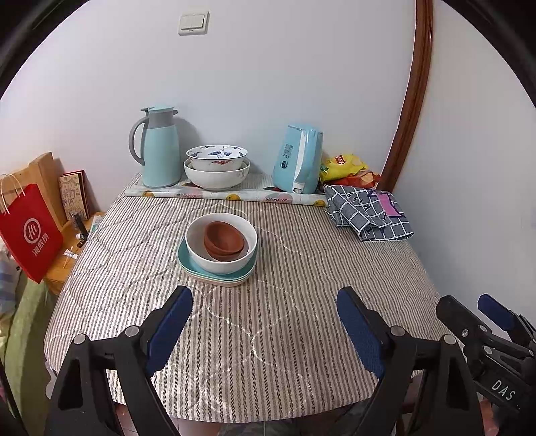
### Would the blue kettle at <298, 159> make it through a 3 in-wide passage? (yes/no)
No.

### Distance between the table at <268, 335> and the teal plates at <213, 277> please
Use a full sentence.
Going straight from the table at <268, 335> to the teal plates at <213, 277> covers 5.1 in.

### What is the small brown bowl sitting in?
A white bowl

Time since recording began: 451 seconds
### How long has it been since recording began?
451 seconds

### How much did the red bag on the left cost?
I can't tell its price from the photo.

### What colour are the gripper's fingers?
They are black.

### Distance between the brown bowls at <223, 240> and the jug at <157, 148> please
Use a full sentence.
The distance separating the brown bowls at <223, 240> and the jug at <157, 148> is roughly 14.1 in.

